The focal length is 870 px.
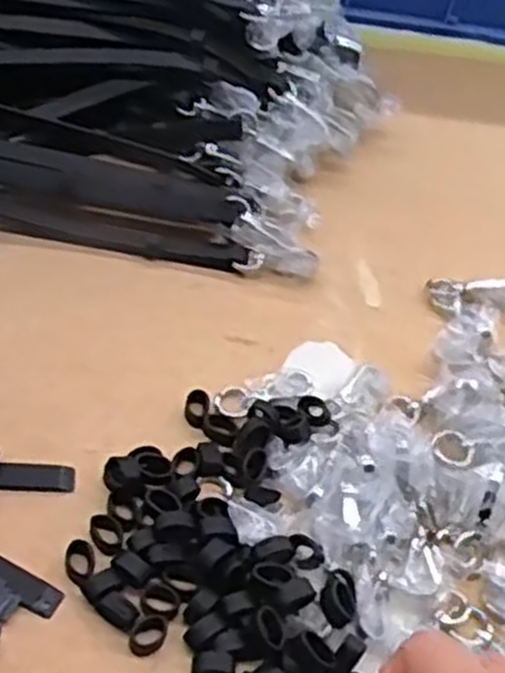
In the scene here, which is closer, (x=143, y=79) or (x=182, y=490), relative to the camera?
(x=182, y=490)

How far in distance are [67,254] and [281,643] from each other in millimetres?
293

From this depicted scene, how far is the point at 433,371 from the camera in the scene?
54.1cm

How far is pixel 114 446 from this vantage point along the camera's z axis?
0.472 meters

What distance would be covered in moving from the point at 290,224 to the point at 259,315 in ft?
0.264

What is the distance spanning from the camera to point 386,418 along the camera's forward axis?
510 millimetres

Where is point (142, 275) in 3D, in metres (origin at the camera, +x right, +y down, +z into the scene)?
(-0.073, -0.039, 0.565)

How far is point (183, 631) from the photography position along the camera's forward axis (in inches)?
15.74

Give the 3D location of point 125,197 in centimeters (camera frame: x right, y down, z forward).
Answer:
(-8.7, -9.3, 58.4)

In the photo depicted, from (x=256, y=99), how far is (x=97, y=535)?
1.161ft

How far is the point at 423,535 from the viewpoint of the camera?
0.457m

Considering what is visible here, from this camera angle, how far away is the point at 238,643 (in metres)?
0.397

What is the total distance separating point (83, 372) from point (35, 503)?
0.301ft

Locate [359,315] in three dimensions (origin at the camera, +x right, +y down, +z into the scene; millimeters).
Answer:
(68, -12, 583)

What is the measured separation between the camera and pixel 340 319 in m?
0.576

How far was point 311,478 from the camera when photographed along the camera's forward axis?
455 mm

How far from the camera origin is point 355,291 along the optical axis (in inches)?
23.39

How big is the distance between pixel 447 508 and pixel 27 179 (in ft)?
1.107

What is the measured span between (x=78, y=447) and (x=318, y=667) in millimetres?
172
